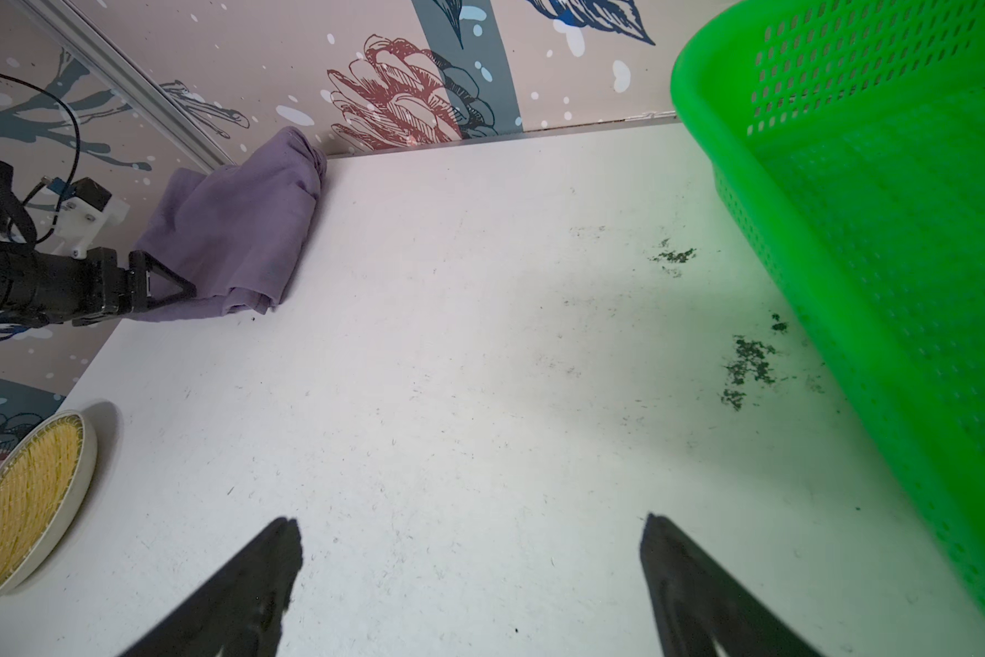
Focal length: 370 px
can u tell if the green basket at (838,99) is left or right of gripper right
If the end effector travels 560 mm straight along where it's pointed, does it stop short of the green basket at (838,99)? no
